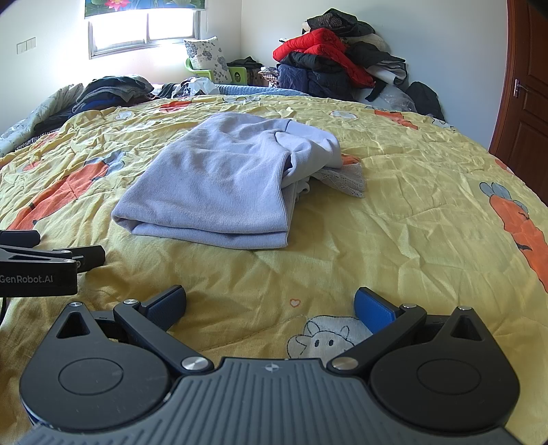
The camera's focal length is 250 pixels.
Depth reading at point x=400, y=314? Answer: 88 millimeters
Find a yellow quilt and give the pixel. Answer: x=393, y=223
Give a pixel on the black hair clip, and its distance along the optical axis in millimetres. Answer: no black hair clip visible
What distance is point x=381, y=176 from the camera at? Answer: 270 millimeters
